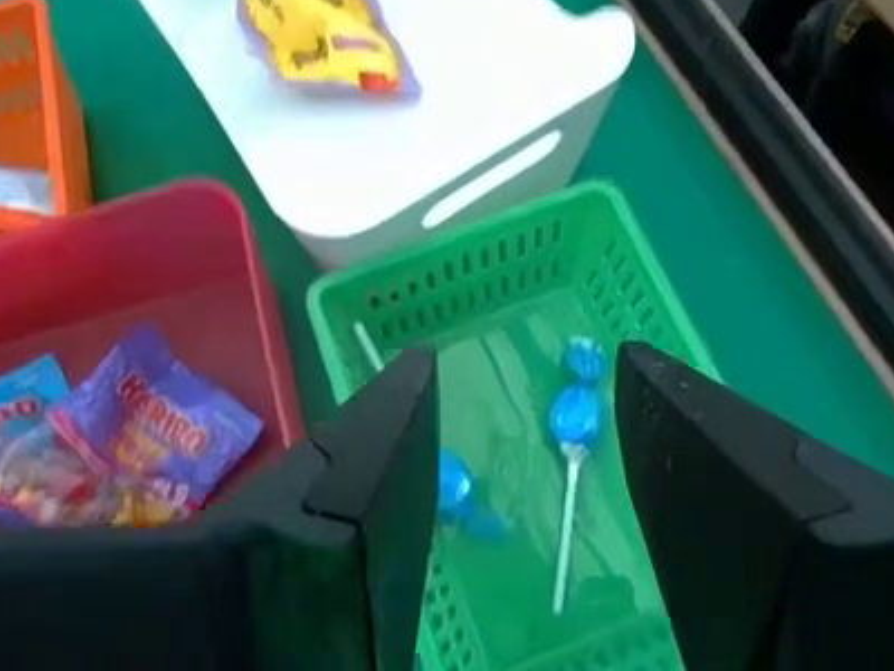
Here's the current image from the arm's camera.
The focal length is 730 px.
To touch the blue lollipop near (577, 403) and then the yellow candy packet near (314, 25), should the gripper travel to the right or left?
left
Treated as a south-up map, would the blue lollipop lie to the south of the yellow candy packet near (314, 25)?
no
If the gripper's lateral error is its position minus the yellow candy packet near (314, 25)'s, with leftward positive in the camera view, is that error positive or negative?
negative
